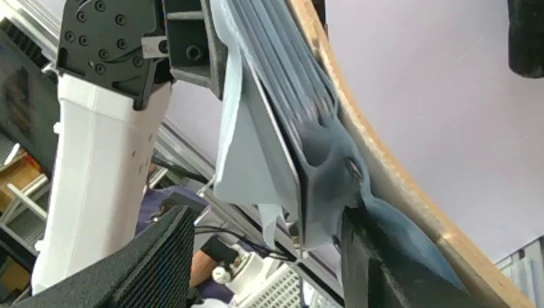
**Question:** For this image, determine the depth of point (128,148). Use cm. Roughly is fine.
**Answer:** 36 cm.

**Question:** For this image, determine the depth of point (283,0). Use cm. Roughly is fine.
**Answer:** 11 cm.

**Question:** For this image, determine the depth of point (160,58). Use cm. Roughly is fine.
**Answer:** 33 cm.

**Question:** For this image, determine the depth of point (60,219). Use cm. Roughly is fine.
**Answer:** 38 cm.

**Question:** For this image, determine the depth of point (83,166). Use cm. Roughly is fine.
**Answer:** 36 cm.

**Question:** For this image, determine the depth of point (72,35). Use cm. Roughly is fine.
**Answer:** 32 cm.

